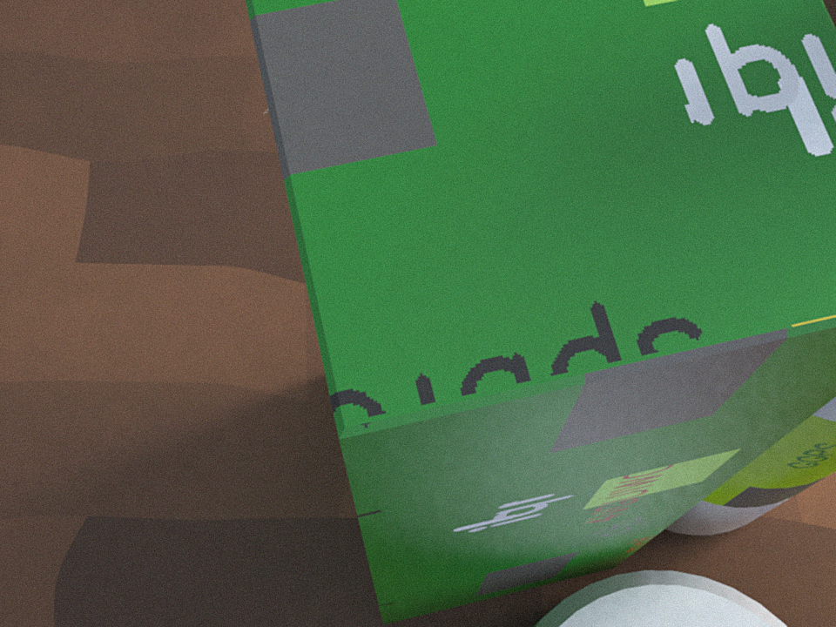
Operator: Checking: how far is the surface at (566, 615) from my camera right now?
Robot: Roughly 25.0 cm.
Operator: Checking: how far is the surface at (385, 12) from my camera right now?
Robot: Roughly 11.9 cm.
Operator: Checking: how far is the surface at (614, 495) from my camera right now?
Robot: Roughly 17.0 cm.
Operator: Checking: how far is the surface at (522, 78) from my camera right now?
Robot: Roughly 11.5 cm.
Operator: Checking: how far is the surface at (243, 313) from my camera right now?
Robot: Roughly 31.6 cm.
